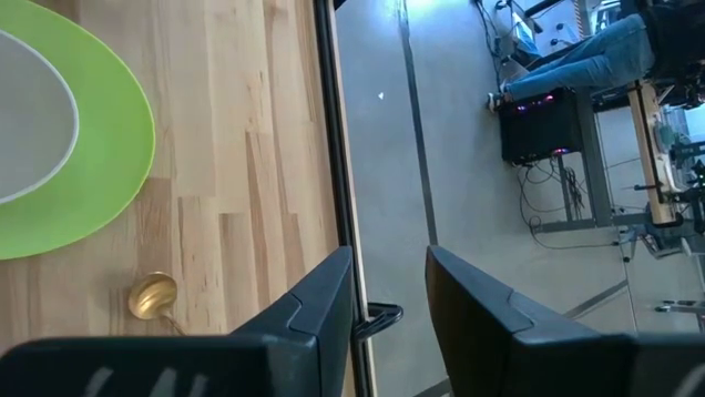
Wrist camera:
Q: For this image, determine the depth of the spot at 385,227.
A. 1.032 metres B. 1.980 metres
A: B
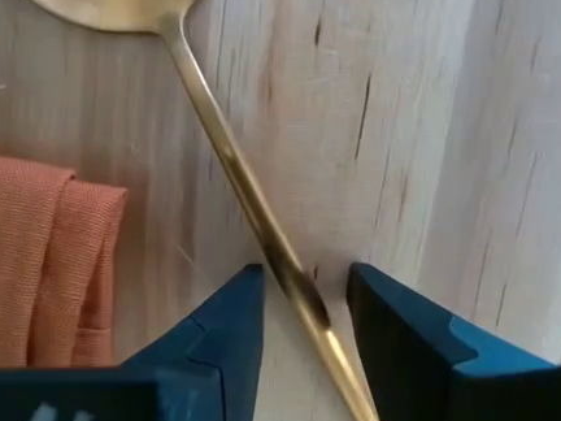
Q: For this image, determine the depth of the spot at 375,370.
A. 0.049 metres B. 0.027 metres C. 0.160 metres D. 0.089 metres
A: D
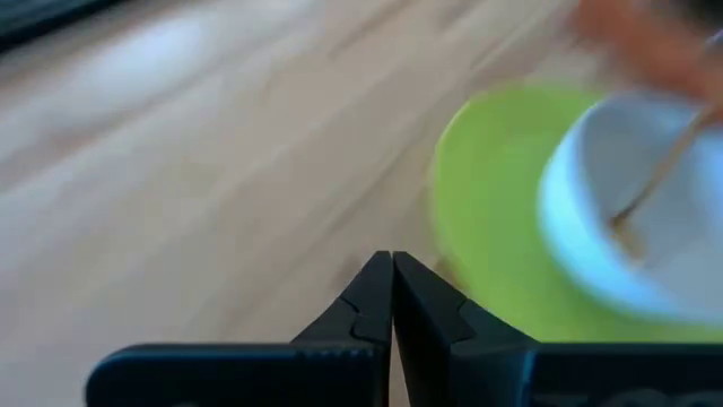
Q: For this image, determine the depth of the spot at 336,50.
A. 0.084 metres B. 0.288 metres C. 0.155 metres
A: B
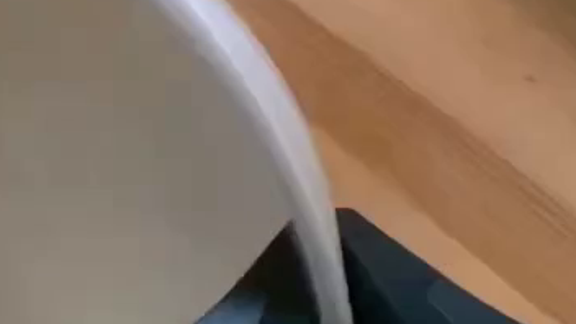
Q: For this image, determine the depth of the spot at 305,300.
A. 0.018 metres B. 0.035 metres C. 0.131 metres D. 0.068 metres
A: D
